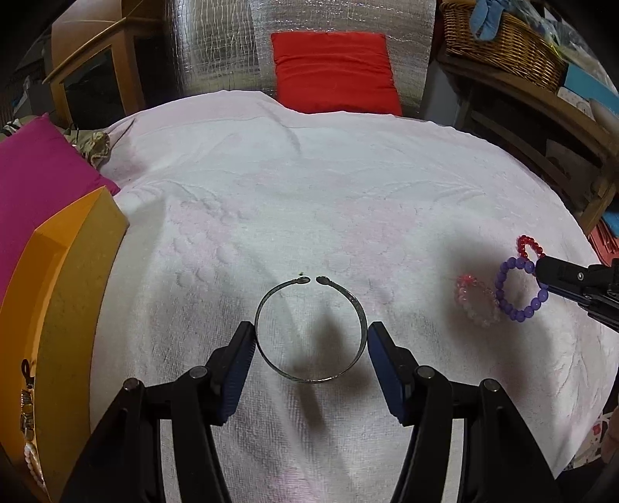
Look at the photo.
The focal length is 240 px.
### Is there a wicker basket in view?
Yes, there is a wicker basket at the top right.

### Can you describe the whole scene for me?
A white cloth covers a broad surface, where a pair of black gripper fingers holds a thin open metal ring and another black gripper reaches in from the right near some beaded bracelets. A yellow box with jewellery in it stands on the left beside a magenta cushion. At the back are a red cushion, shiny silver quilted material and wooden furniture with a wicker basket on it.

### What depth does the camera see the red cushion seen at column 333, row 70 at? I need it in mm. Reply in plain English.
From the viewpoint of this photo, the red cushion seen at column 333, row 70 is 548 mm away.

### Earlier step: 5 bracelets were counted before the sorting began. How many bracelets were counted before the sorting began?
5 bracelets

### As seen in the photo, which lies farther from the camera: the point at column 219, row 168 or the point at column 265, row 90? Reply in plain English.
Seen from the camera, of the point at column 219, row 168 and the point at column 265, row 90 the further one is the point at column 265, row 90.

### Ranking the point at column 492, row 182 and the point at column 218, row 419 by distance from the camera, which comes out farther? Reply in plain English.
Of the two, the point at column 492, row 182 and the point at column 218, row 419, the farther is the point at column 492, row 182.

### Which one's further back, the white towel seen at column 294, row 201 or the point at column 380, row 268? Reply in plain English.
Comparing the white towel seen at column 294, row 201 with the point at column 380, row 268, the object at greater depth is the white towel seen at column 294, row 201.

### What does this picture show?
Black gripper fingers hold an open metal bangle over a white cloth, with beaded bracelets off to the right and a yellow box on the left.

